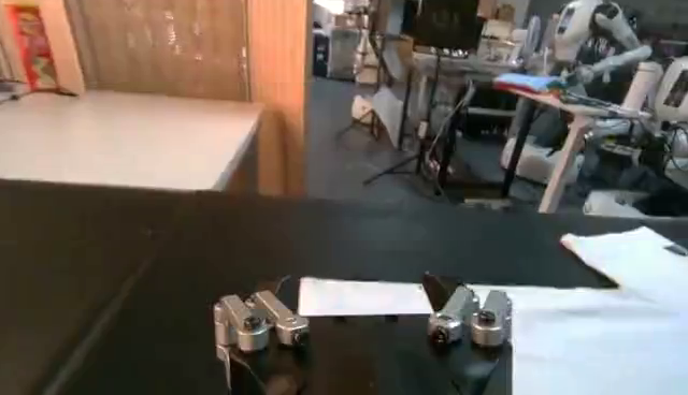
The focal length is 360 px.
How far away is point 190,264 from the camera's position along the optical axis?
0.398 m

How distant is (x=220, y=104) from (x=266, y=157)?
207 millimetres

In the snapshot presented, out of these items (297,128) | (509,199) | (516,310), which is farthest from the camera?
(509,199)

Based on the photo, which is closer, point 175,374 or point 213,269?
point 175,374

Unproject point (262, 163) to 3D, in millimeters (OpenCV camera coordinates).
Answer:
(-257, -112, 1159)

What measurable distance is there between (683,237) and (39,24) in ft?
4.861

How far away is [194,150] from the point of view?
702 mm

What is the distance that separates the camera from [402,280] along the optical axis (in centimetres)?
39.9

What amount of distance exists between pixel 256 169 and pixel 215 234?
72.7 cm

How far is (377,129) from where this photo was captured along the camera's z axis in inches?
146.70

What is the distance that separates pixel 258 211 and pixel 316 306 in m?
0.198

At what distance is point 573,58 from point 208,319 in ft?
9.793

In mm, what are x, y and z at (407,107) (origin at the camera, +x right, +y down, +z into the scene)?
(642, -871, 3431)

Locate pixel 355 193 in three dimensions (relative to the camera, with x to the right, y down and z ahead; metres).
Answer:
(0.092, -0.027, 2.394)

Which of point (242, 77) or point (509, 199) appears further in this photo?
point (509, 199)

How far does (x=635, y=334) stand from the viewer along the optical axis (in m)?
0.351

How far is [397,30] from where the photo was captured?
294.8 cm

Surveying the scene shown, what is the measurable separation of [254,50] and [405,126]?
8.208ft

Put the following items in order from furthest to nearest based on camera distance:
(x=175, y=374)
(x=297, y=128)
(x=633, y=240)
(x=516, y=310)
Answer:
(x=297, y=128) > (x=633, y=240) > (x=516, y=310) > (x=175, y=374)

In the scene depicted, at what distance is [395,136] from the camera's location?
3418 mm

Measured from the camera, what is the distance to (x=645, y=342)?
342mm

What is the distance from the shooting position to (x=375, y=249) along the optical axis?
448mm
